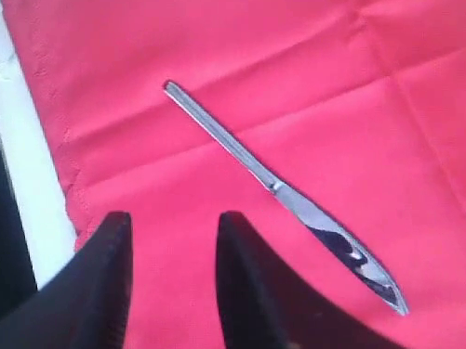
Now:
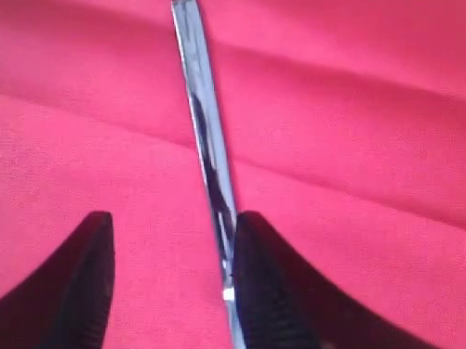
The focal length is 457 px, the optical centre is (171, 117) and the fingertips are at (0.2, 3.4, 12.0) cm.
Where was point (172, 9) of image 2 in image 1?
[165, 92]
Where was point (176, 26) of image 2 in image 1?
[171, 96]
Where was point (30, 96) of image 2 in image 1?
[134, 166]
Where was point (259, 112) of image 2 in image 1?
[230, 104]
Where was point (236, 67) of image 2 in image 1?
[207, 93]
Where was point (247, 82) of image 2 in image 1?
[216, 96]
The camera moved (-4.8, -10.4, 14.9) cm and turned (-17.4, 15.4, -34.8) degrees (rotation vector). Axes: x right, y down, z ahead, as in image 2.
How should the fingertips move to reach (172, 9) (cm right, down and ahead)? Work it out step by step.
In image 1: (165, 92)
Lens distortion: small
With the camera's turn undone = (165, 92) rotated by (17.4, -15.4, 34.8) degrees = (103, -87)
Parallax in y = -87 − 9 = -96 px
Pixels from centre = -87 − 117 = -204 px
Depth = (focal length × move down − pixels from centre × move ahead) / parallax = (457 × (-10.4) − (-204) × 14.9) / (-96) = (-4752.8 − (-3039.6)) / (-96) = -1713.2 / (-96) = 17.8 cm
Right of the camera = (x − centre x) × depth / focal length = (172 − 171) × 17.8 / 457 = 0.0 cm
Down from the camera = (y − centre y) × depth / focal length = (9 − 117) × 17.8 / 457 = -4.2 cm
Offset = (right, down, depth) − fingertips = (0.0, -4.2, 17.8) − (0.2, 3.4, 12.0) = (-0.2, -7.6, 5.8) cm
Is that point where the fingertips would close? no
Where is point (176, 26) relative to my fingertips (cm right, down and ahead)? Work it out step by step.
In image 1: (171, 96)
Lens distortion: small
With the camera's turn undone = (171, 96) rotated by (17.4, -15.4, 34.8) degrees = (106, -79)
Parallax in y = -79 − 26 = -105 px
Pixels from centre = -79 − 117 = -196 px
Depth = (focal length × move down − pixels from centre × move ahead) / parallax = (457 × (-10.4) − (-196) × 14.9) / (-105) = (-4752.8 − (-2920.4)) / (-105) = -1832.4 / (-105) = 17.5 cm
Right of the camera = (x − centre x) × depth / focal length = (176 − 171) × 17.5 / 457 = 0.2 cm
Down from the camera = (y − centre y) × depth / focal length = (26 − 117) × 17.5 / 457 = -3.5 cm
Offset = (right, down, depth) − fingertips = (0.2, -3.5, 17.5) − (0.2, 3.4, 12.0) = (0.0, -6.9, 5.5) cm
Is that point where the fingertips would close? no
